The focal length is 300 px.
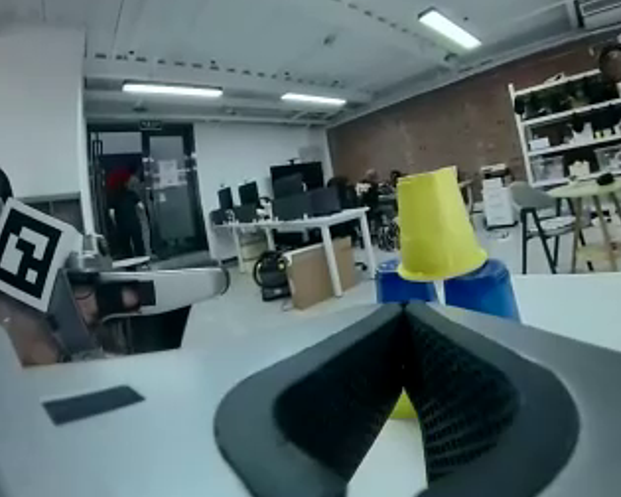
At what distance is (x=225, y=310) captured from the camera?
3.204m

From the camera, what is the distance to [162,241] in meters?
5.342

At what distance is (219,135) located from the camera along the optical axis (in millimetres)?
5452

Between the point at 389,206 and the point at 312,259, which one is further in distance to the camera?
the point at 389,206

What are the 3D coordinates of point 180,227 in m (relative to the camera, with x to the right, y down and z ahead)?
(-2.312, -0.288, 5.474)

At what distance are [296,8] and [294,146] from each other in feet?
11.516

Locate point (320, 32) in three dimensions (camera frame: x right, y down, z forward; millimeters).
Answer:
(-24, -2445, 2900)

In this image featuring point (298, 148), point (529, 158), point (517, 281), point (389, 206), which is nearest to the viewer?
point (517, 281)

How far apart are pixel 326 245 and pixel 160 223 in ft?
12.292

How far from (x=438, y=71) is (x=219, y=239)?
16.096ft

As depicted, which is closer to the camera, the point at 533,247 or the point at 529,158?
the point at 533,247

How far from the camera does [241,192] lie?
4286 millimetres

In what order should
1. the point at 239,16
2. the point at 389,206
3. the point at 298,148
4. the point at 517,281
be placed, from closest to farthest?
the point at 517,281
the point at 239,16
the point at 389,206
the point at 298,148

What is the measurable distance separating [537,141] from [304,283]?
3.392 meters

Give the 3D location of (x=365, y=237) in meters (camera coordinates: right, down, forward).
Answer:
(0.546, -0.099, 3.029)

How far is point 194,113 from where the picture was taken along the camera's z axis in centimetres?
474.2

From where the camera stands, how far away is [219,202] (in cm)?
539.0

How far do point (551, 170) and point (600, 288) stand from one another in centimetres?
370.2

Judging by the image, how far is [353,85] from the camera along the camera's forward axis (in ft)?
15.638

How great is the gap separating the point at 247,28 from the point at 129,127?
3.206 metres

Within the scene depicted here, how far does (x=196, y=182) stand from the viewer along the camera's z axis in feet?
17.829

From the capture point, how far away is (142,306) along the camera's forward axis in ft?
0.803

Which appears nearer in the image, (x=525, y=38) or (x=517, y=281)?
(x=517, y=281)
